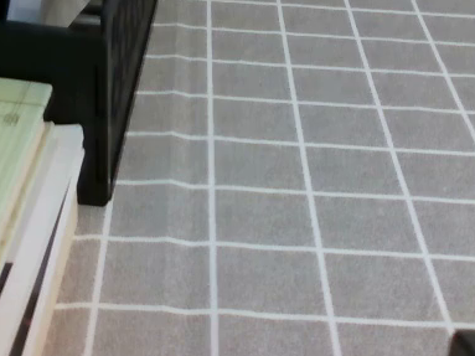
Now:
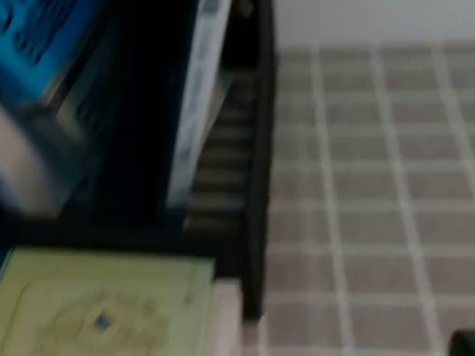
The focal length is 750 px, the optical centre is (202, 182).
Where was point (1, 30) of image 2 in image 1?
out of view
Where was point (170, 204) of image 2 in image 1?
[11, 19]
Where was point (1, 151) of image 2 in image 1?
out of view
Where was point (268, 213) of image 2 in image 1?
[135, 94]
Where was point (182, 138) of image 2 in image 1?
out of view
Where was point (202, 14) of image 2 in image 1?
out of view
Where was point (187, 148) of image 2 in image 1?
out of view
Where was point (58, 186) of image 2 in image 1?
out of view
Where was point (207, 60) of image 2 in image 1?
out of view
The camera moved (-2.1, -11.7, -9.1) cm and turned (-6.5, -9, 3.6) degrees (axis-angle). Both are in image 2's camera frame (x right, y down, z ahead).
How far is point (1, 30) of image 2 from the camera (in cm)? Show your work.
In image 1: out of view, so can't triangulate
Depth ≈ 38.5 cm
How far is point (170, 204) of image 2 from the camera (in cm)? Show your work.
In image 1: (11, 19)
Lens distortion: small
With the camera's turn undone = (11, 19) rotated by (6.5, 9, -3.6) degrees = (116, -58)
Disparity in y = -58 - 204 = -262 px
Pixels from centre = -58 - 182 = -240 px
Depth = (focal length · move down - pixels from centre · move ahead) / disparity = (750 · (-11.7) - (-240) · (-9.1)) / (-262) = (-8775 - 2184) / (-262) = -10959 / (-262) = 41.8 cm
